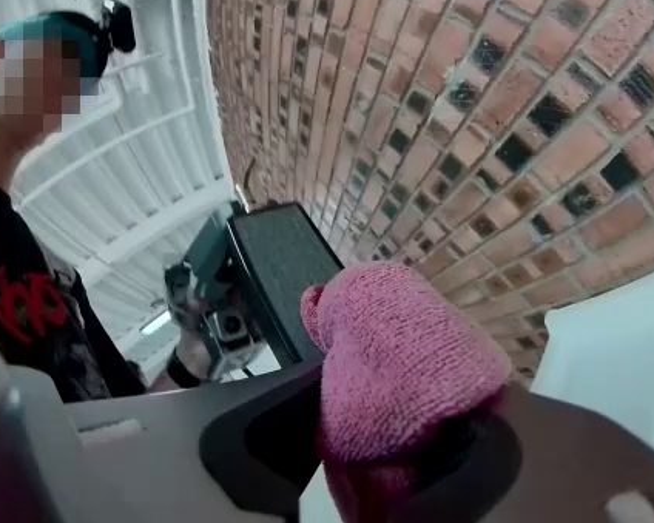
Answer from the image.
Say the depth of the cloth @ (395, 361). (in centimetres) Use a full sentence. The cloth @ (395, 361) lies at roughly 6.6 cm from the camera.
Say the depth of the point at (162, 235). (in centimetres) Use a full sentence. The point at (162, 235) lies at roughly 216.4 cm from the camera.
Say the depth of the point at (520, 317). (in centimetres) Use a full sentence. The point at (520, 317) lies at roughly 42.3 cm from the camera.
Say the depth of the point at (221, 59). (in centimetres) Use a full sentence. The point at (221, 59) lies at roughly 85.1 cm from the camera.
Say the depth of the point at (366, 408). (in centimetres) Use a full sentence. The point at (366, 408) lies at roughly 6.6 cm from the camera.
Say the depth of the point at (358, 74). (in centimetres) Use a full sentence. The point at (358, 74) lies at roughly 40.4 cm from the camera.
Give the depth of the point at (182, 286) relative to the camera. (in centimetres) Use a full sentence. The camera sees the point at (182, 286) at a depth of 24.0 cm.
Depth to the point at (167, 184), please. (in centimetres) Use a full sentence. Seen from the camera, the point at (167, 184) lies at a depth of 195.4 cm.
